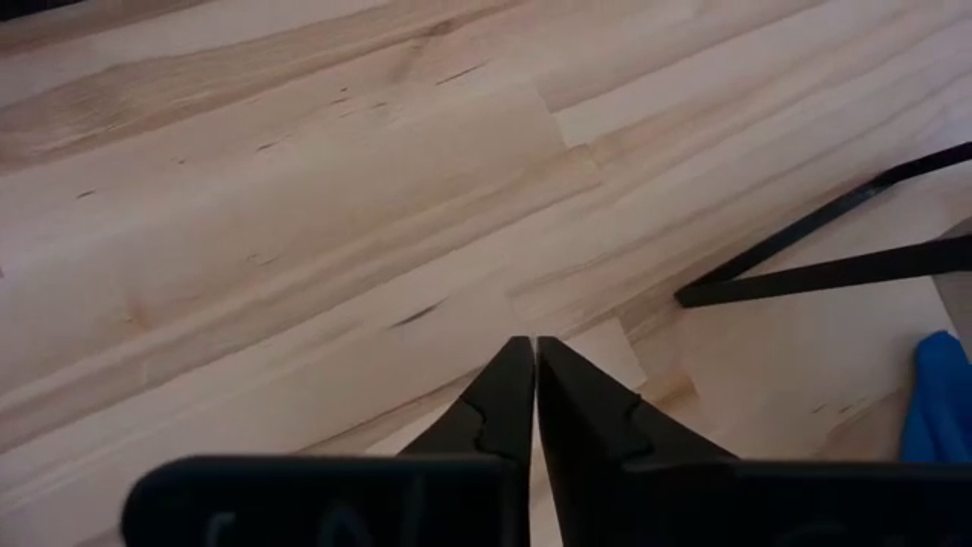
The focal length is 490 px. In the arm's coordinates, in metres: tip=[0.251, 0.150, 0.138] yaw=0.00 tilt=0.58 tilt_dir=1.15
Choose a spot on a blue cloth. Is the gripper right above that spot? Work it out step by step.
Blue cloth: pixel (936, 435)
Where the gripper would land: (435, 365)
Error right in the image ≈ 0.319 m
Error up in the image ≈ -0.045 m
Image right, in the arm's axes = (cos(yaw), sin(yaw)) = (cos(0.00), sin(0.00)) = (1.000, 0.000)
Image up, in the arm's axes = (-sin(yaw), cos(yaw)) = (0.000, 1.000)
Move = error right × image right + error up × image up = 0.319 × (1.000, 0.000) + (-0.045) × (0.000, 1.000) = (0.319, -0.045) m
Goal = tip + move = (0.251, 0.150) + (0.319, -0.045) = (0.570, 0.105) m
Length of the move = √(0.319² + (-0.045)²) = 0.322 m
Lined up (within 0.02 m)? 0.322 ≥ 0.02, so no
